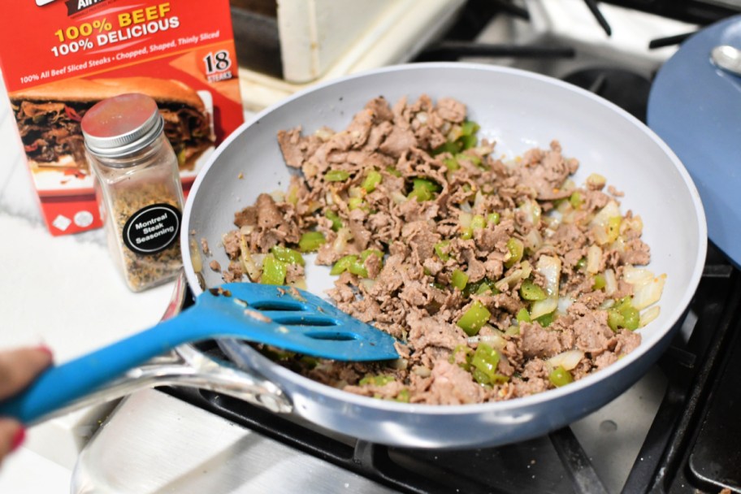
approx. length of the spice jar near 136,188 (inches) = 4
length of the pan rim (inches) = 10
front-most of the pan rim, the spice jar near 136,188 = pan rim
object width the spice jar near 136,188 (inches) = 2
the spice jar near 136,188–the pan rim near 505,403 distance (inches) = 10
